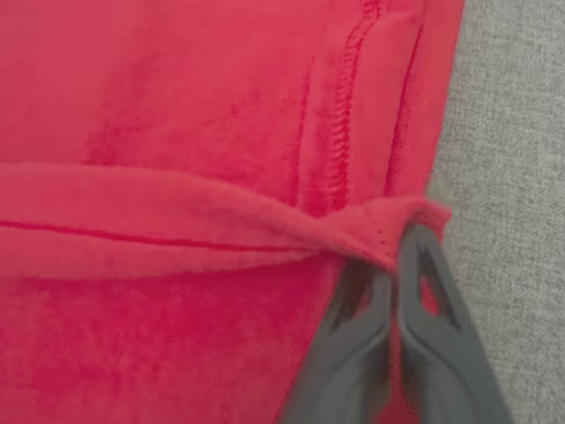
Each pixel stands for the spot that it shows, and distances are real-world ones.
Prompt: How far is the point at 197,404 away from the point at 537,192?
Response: roughly 94 millimeters

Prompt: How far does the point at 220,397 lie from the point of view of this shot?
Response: roughly 119 millimeters

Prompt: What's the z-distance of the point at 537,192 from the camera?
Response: roughly 137 millimeters

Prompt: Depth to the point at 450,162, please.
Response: roughly 144 millimeters

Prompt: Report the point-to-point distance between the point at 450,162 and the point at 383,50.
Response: roughly 35 millimeters

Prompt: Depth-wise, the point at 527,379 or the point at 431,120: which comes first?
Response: the point at 527,379

